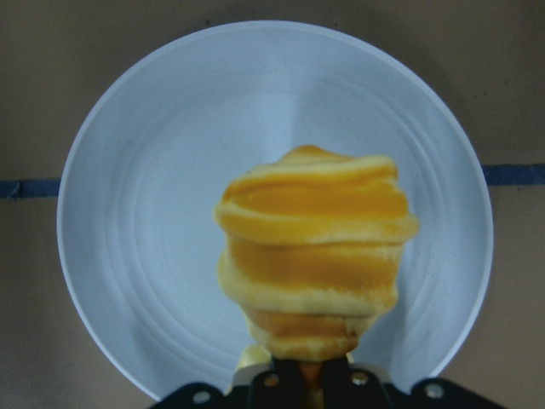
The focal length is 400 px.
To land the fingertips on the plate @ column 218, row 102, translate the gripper 3.8 cm left, 10.2 cm up and 3.8 cm forward.
